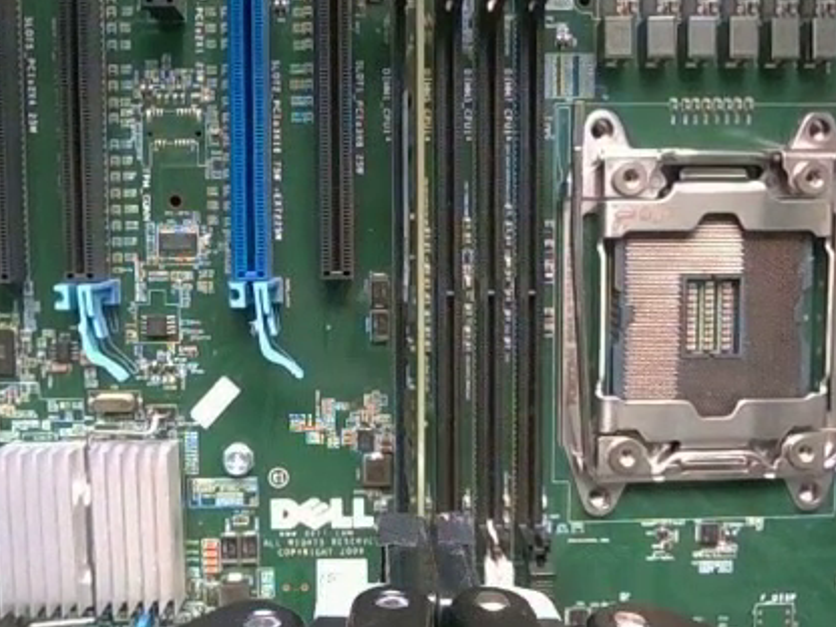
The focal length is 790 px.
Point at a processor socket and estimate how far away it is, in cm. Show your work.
Position in the image: (708, 260)
Endpoints: (706, 150), (709, 480)
Span in the image = √((709 - 706)² + (480 - 150)²) = 330 px
Physical span ≈ 8.4 cm
Depth = focal length × physical span / span in the image = 790 × 8.4 / 330 = 20.1 cm
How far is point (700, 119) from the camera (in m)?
0.202
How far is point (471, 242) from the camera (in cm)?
20.1
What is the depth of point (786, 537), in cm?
21.0
